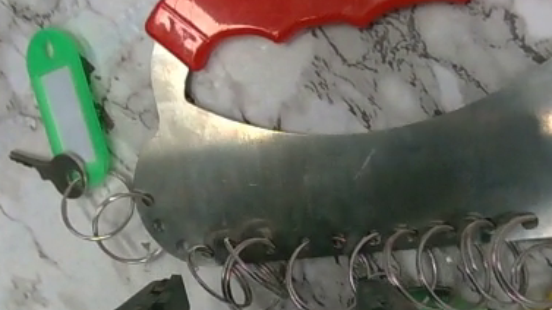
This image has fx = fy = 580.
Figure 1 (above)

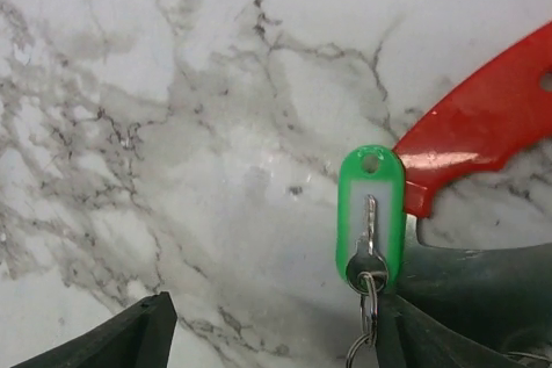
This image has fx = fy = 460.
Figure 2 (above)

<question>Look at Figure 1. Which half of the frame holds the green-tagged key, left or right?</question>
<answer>left</answer>
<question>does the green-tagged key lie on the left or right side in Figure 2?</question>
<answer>right</answer>
